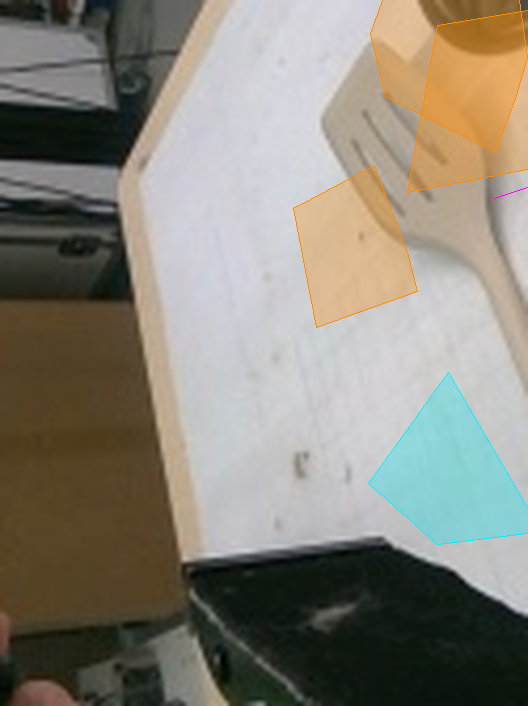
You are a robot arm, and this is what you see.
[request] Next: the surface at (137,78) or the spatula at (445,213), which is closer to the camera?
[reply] spatula at (445,213)
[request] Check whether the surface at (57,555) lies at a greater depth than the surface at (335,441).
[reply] Yes.
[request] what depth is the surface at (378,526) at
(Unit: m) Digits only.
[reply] 0.519
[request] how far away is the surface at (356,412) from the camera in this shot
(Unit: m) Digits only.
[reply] 0.534
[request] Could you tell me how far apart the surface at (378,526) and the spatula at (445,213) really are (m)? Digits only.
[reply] 0.182
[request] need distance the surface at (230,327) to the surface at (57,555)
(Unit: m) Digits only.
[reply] 1.519
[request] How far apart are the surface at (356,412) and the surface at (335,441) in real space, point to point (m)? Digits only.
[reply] 0.031
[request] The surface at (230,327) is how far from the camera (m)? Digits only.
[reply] 0.686
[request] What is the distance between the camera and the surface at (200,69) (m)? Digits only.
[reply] 0.723
